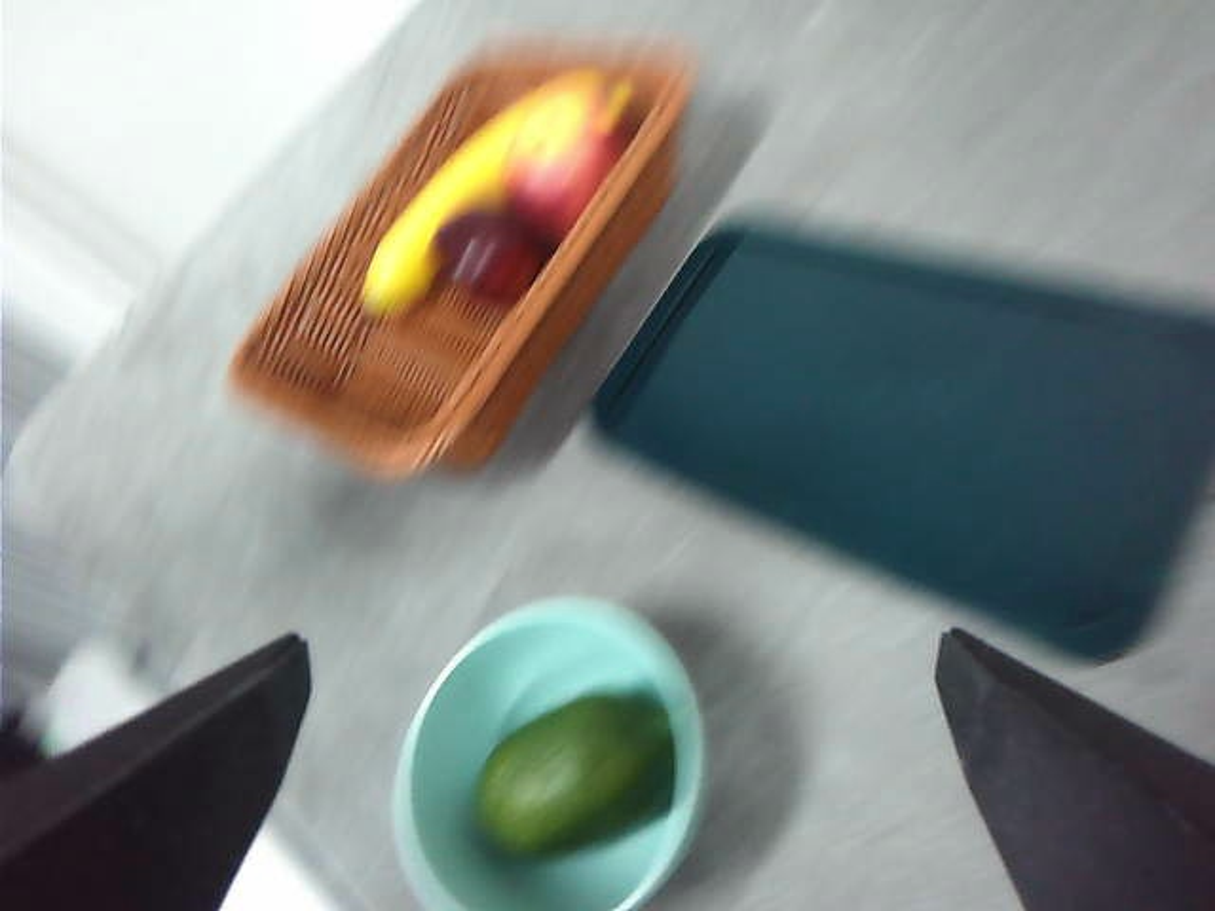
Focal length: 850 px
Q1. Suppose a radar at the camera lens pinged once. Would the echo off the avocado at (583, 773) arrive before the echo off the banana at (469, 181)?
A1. yes

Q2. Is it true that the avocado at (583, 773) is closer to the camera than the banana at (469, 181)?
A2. yes

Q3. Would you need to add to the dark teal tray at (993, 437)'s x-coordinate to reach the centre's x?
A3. no

